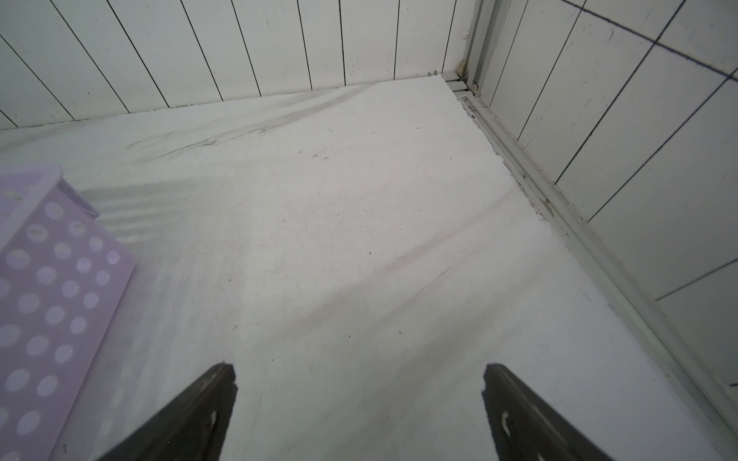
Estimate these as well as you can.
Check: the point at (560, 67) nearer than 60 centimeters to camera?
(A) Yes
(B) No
(A) Yes
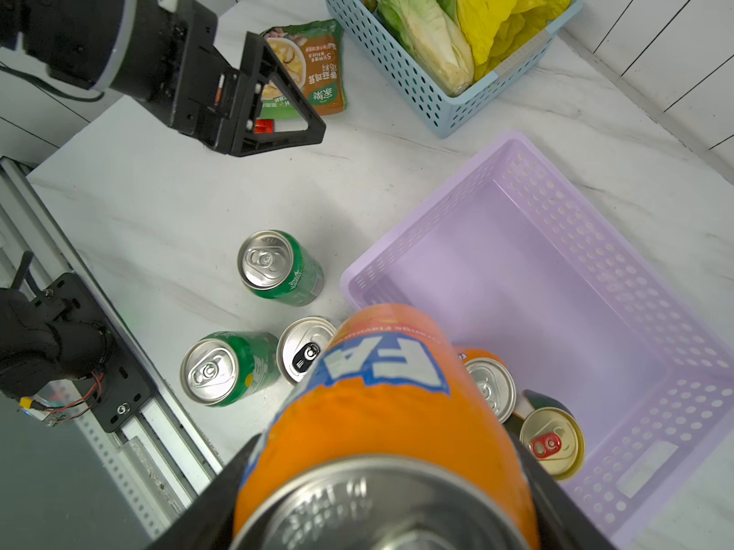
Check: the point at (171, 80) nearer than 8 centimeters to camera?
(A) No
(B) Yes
(A) No
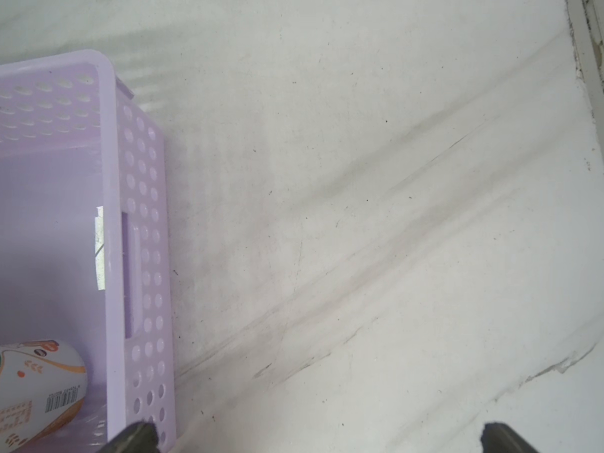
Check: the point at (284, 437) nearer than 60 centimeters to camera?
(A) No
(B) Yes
(B) Yes
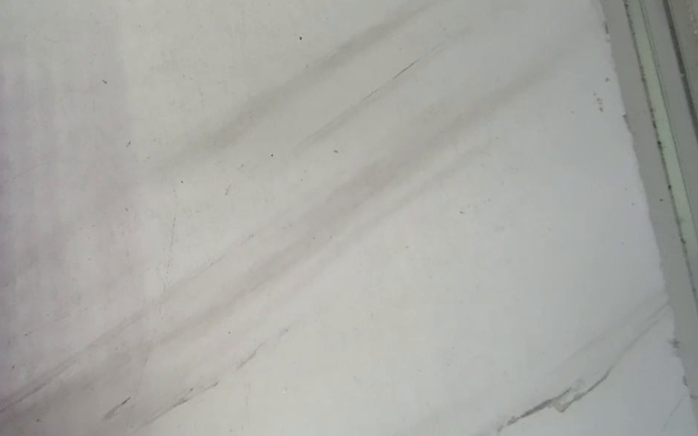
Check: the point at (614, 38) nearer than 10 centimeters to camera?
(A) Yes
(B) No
(B) No
